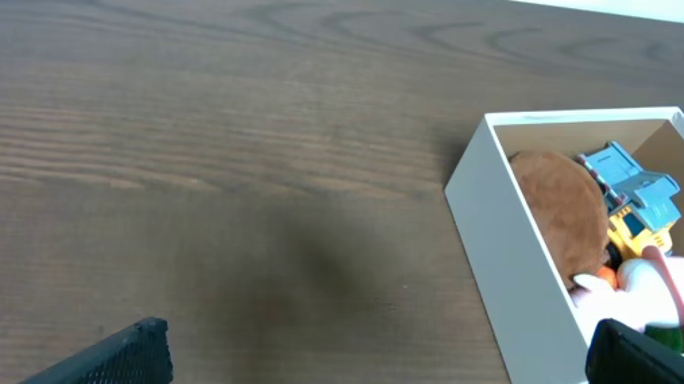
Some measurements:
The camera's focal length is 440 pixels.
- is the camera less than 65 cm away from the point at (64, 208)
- yes
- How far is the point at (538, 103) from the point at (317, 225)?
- about 30.1 cm
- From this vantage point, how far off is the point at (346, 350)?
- about 30.8 cm
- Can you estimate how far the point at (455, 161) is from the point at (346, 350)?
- about 20.9 cm
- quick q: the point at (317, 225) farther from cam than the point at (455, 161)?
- no
